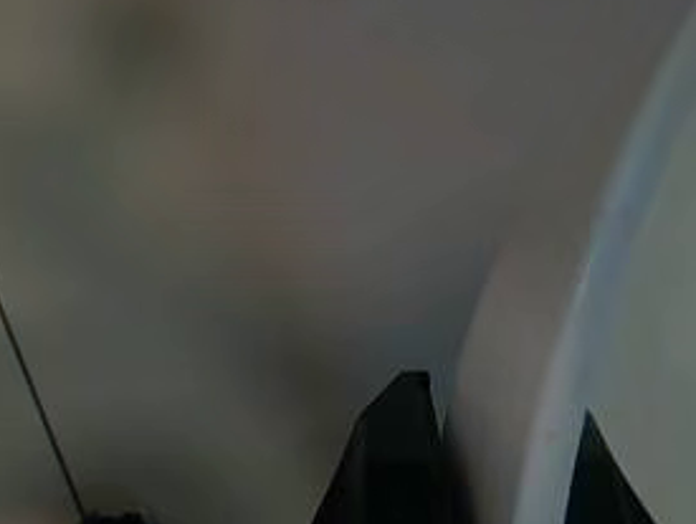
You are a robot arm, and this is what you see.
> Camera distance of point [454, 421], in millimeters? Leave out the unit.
86
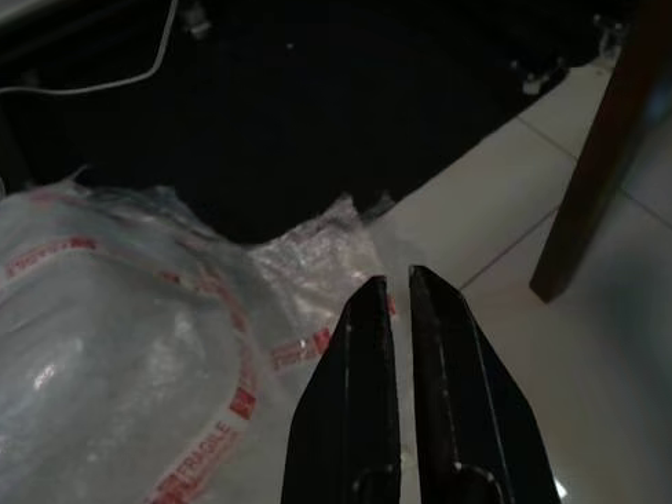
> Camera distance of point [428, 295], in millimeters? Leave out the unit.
95
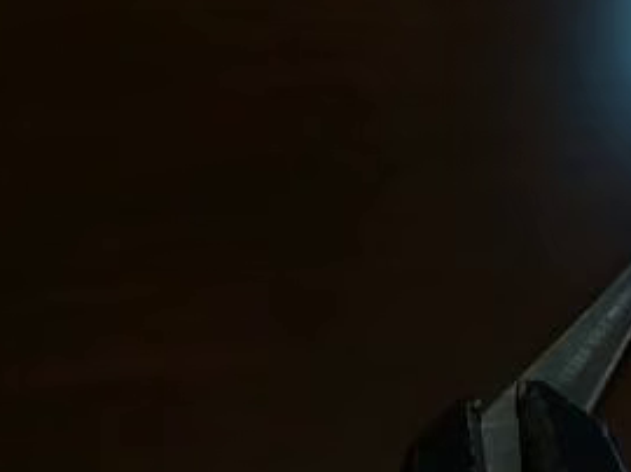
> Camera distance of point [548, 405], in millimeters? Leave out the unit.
99
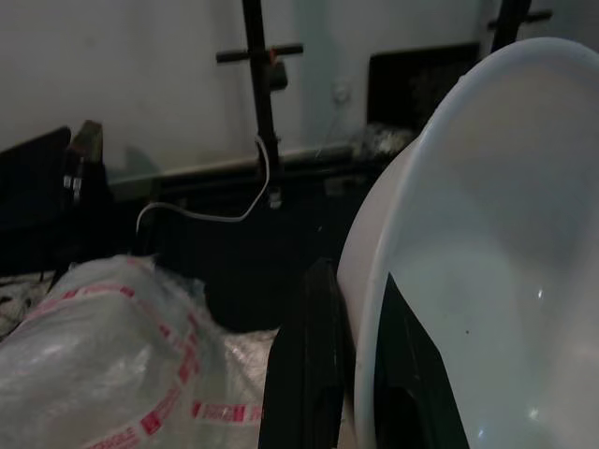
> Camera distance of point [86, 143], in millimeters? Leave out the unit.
1092
